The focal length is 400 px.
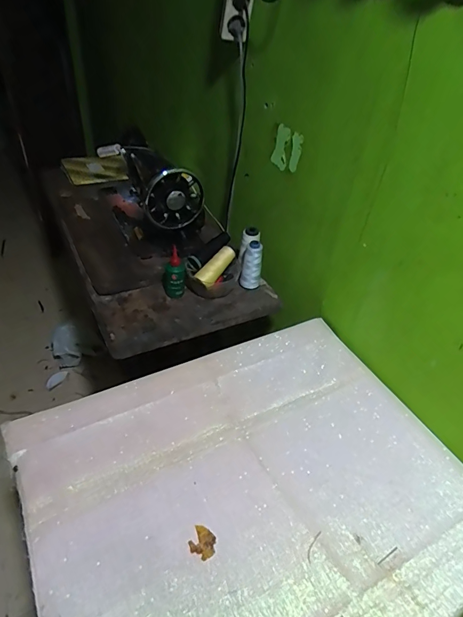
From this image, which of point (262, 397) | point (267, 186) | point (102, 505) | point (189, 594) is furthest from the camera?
point (267, 186)

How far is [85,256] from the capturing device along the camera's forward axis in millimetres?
960

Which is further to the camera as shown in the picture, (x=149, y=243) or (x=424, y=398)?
(x=149, y=243)

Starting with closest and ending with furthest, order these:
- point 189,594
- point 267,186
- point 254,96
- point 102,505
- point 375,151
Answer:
1. point 189,594
2. point 102,505
3. point 375,151
4. point 254,96
5. point 267,186

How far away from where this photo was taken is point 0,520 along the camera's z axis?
3.835 ft

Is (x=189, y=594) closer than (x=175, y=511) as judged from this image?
Yes

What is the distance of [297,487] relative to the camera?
1.893 feet

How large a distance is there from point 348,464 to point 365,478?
0.029m

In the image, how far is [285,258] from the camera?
91.4 cm

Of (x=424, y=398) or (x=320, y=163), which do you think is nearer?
(x=424, y=398)

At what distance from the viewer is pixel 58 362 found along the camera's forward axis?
5.111 feet

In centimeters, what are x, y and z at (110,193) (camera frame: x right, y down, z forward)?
(-34.4, -32.9, 113.5)

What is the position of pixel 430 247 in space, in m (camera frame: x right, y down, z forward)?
(0.288, -0.088, 0.577)

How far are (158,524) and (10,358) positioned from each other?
1370 mm

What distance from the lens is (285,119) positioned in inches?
30.98

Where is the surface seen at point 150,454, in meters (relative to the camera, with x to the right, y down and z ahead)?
(-0.122, 0.220, 0.601)

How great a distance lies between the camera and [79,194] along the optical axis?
112.3 centimetres

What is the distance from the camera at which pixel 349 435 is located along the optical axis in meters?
0.644

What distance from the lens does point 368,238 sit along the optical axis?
673mm

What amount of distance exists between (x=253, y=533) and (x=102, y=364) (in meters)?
1.187

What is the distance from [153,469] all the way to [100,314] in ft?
1.129

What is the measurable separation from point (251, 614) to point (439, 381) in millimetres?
424

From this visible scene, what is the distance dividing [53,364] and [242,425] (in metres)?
1.159
